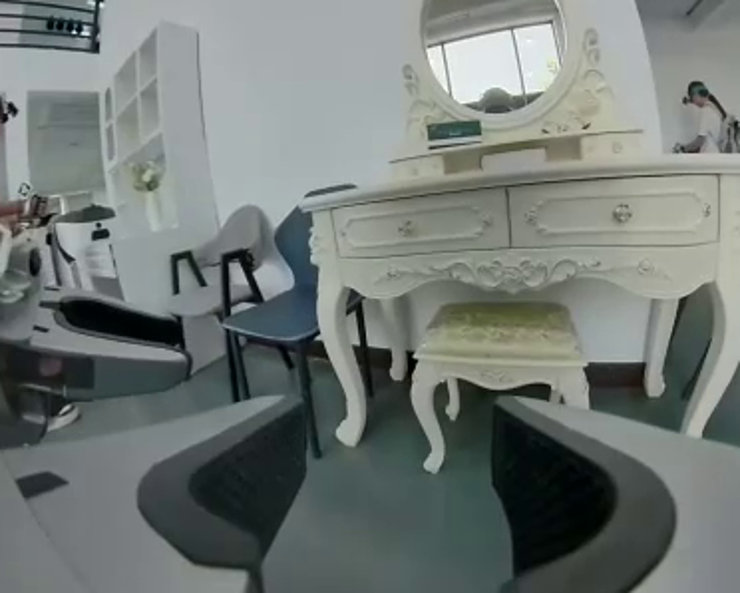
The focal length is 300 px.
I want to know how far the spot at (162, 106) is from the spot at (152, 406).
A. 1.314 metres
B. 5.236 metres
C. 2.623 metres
A
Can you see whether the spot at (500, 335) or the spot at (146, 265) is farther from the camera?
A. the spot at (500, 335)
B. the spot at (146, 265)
B
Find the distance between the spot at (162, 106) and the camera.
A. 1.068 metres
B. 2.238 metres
A
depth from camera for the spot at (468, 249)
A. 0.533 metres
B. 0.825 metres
A
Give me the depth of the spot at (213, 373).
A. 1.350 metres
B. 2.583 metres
A
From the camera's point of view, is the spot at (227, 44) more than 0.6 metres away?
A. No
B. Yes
B
